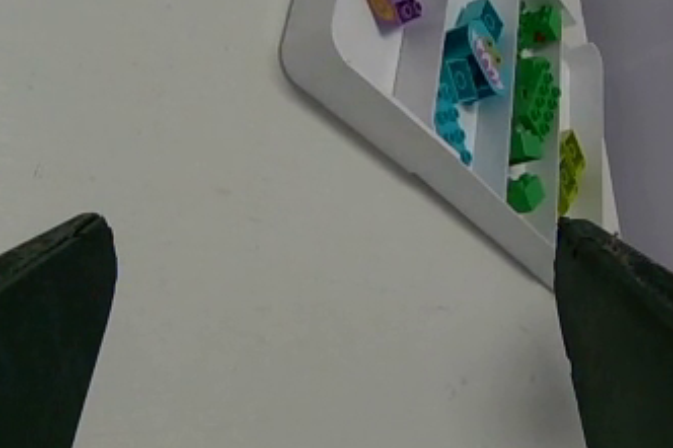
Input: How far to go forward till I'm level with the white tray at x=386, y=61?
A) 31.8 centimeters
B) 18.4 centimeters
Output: A
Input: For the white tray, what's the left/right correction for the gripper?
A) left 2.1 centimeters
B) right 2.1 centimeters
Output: B
